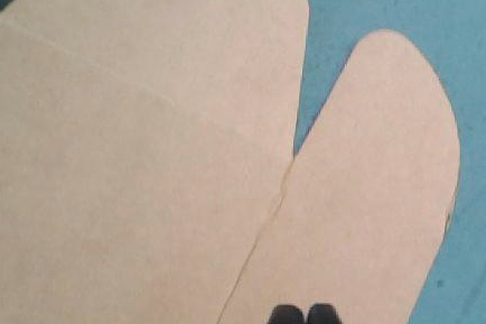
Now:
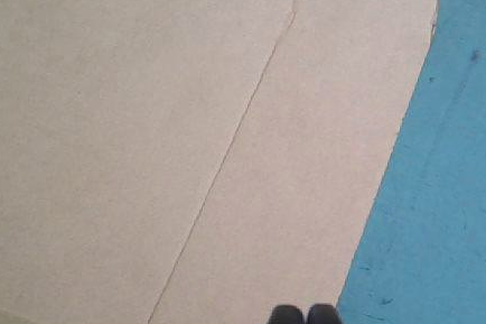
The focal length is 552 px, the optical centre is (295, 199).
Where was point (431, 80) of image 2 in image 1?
[440, 285]
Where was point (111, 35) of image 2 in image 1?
[63, 231]
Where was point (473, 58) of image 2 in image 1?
out of view
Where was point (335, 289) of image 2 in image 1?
out of view
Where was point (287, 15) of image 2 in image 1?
[274, 199]
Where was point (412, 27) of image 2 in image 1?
[423, 215]
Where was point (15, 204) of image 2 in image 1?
out of view
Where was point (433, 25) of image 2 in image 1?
[449, 212]
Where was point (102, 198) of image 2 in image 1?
out of view
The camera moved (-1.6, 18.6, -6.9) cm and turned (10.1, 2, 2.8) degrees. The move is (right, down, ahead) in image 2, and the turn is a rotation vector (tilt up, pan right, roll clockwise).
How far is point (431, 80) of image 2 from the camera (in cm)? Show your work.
In image 1: (440, 285)
Lens distortion: small
Corrected for the turn = (440, 285) rotated by (-10.1, -2, -2.8) degrees = (432, 380)
Parallax in y = 380 - 80 = 300 px
Pixels from centre = 380 - 199 = 181 px
Depth = (focal length × move down - pixels from centre × move ahead) / parallax = (552 × 18.6 - 181 × (-6.9)) / 300 = (10267.2 - (-1248.9)) / 300 = 11516.1 / 300 = 38.4 cm
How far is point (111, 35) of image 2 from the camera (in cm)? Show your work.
In image 1: (63, 231)
Lens distortion: small
Corrected for the turn = (63, 231) rotated by (-10.1, -2, -2.8) degrees = (37, 344)
Parallax in y = 344 - 35 = 309 px
Pixels from centre = 344 - 199 = 145 px
Depth = (focal length × move down - pixels from centre × move ahead) / parallax = (552 × 18.6 - 145 × (-6.9)) / 309 = (10267.2 - (-1000.5)) / 309 = 11267.7 / 309 = 36.5 cm
